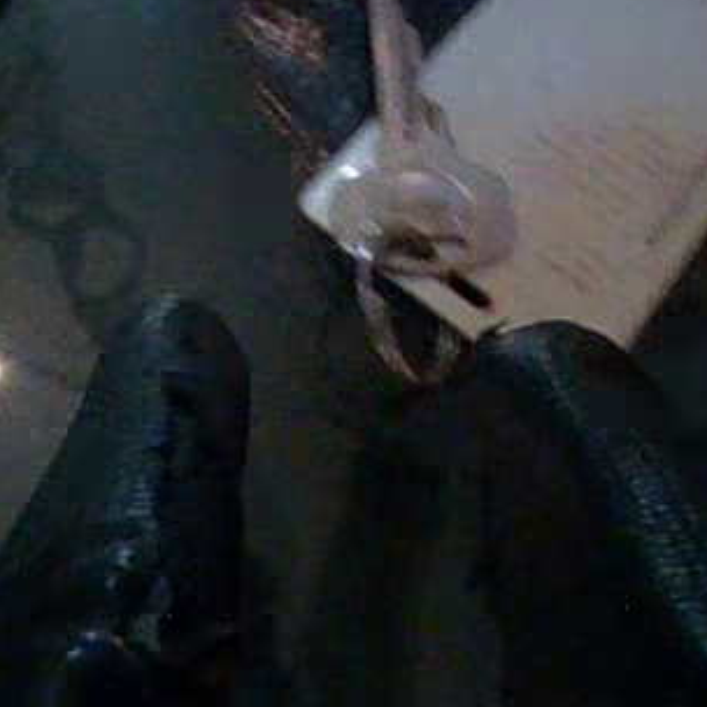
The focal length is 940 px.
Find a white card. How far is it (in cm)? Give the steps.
Pixel: (624, 98)
Edges: (432, 54), (700, 239)
Size in pixels = √((700 − 432)² + (239 − 54)²) = 326 px
Physical size ≈ 5.4 cm
Depth = focal length × physical size ÷ size in pixels = 940 × 5.4 ÷ 326 = 15.6 cm
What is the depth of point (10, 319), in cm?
13.9
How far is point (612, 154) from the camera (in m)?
0.157
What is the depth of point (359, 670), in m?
0.127
